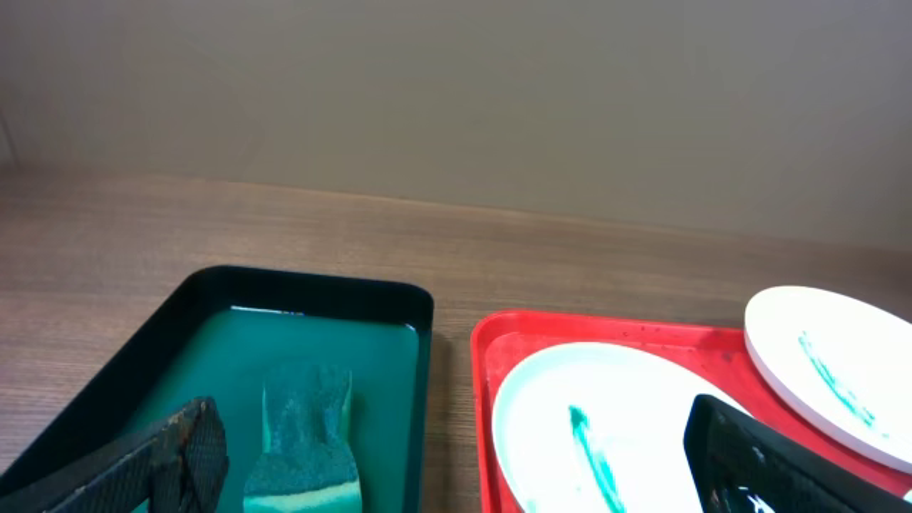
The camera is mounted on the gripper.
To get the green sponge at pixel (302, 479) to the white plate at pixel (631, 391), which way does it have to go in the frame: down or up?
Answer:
Up
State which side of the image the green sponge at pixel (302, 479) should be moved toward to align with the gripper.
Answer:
Right
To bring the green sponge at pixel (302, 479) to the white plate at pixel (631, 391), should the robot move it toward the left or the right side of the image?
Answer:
Right
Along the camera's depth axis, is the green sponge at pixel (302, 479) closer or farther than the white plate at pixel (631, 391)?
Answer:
Closer
